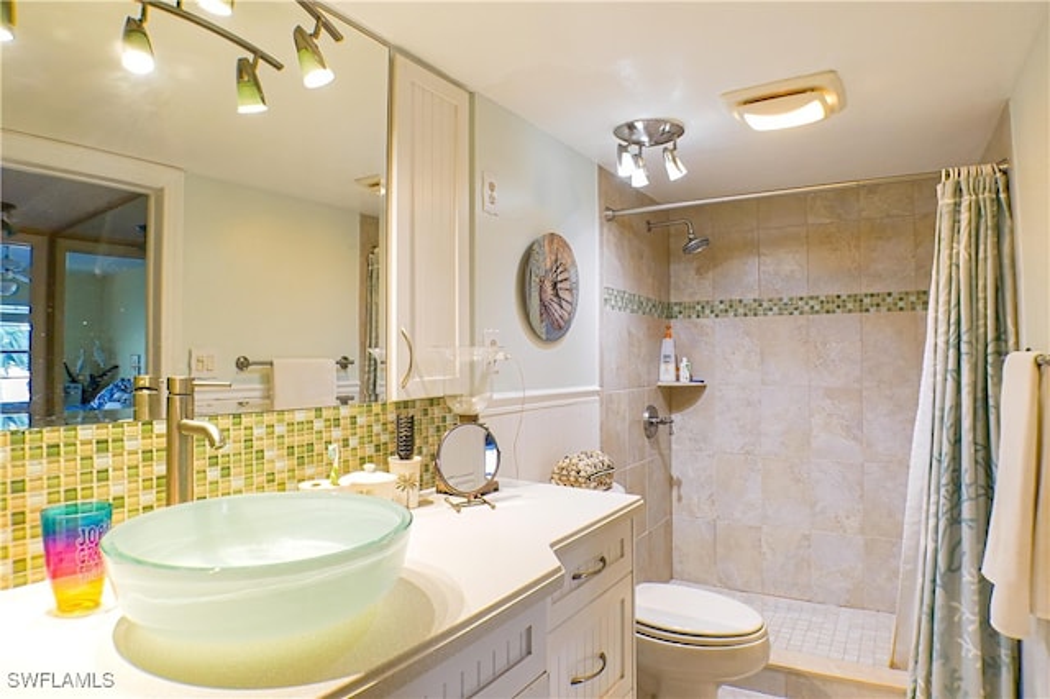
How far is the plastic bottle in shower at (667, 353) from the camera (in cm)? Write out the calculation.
Endpoints: (667, 324), (667, 382)
True size ≈ 31.5 cm
Size in the image = 382 - 324 = 58 px
Focal length ≈ 610 px
Distance from the camera = focal length · true size / size in the image = 610 · 31.5 / 58 = 331.3 cm
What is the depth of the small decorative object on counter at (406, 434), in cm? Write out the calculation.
Endpoints: (405, 413), (405, 460)
True size ≈ 12.3 cm
Size in the image = 460 - 413 = 47 px
Distance from the camera = focal length · true size / size in the image = 610 · 12.3 / 47 = 159.6 cm
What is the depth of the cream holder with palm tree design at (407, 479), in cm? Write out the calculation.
Endpoints: (413, 456), (413, 509)
True size ≈ 13.5 cm
Size in the image = 509 - 456 = 53 px
Distance from the camera = focal length · true size / size in the image = 610 · 13.5 / 53 = 155.4 cm
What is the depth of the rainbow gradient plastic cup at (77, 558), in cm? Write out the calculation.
Endpoints: (76, 501), (76, 615)
True size ≈ 17.5 cm
Size in the image = 615 - 501 = 114 px
Distance from the camera = focal length · true size / size in the image = 610 · 17.5 / 114 = 93.6 cm
